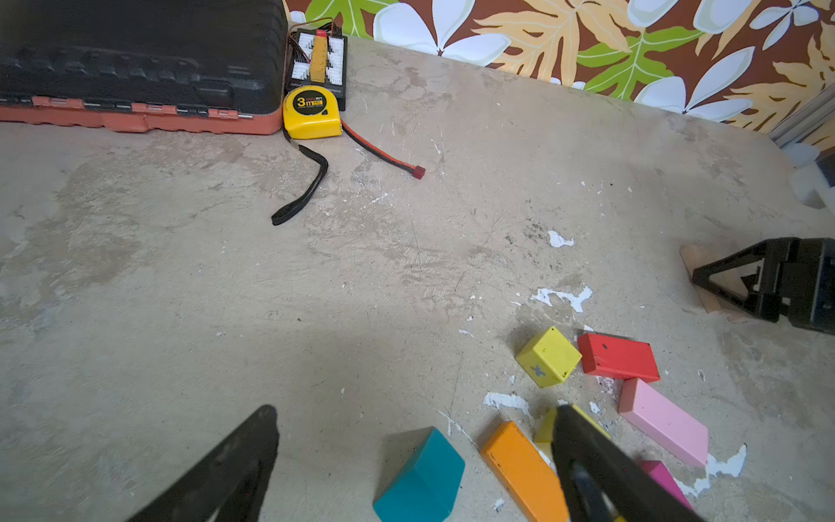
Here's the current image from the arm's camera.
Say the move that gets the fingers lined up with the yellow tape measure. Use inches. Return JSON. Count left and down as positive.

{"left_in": 4.2, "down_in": -3.1}

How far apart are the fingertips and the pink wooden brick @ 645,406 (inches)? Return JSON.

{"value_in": 9.2}

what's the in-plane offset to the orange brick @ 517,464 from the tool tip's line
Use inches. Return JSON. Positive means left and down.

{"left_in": -2.7, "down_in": 4.4}

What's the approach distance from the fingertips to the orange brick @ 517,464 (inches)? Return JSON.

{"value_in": 2.0}

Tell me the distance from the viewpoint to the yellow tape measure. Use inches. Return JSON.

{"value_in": 12.1}

